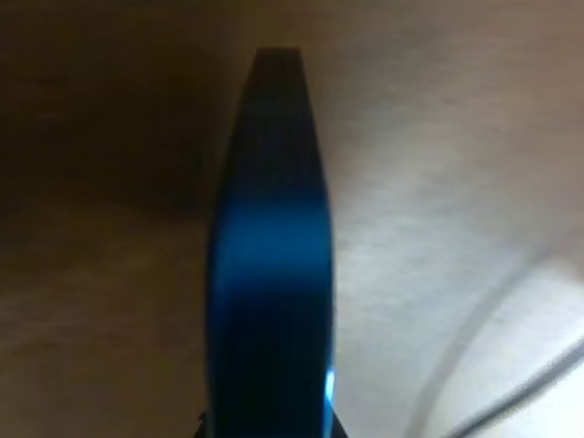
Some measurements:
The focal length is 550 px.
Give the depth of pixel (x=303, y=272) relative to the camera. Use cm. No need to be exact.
6 cm.
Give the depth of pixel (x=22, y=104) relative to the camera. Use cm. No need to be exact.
8 cm.
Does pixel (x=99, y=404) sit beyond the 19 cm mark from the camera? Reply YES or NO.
NO.
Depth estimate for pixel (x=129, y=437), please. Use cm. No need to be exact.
12 cm.
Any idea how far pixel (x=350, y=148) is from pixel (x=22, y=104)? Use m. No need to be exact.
0.08 m.
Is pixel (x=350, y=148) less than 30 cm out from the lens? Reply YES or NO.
YES.
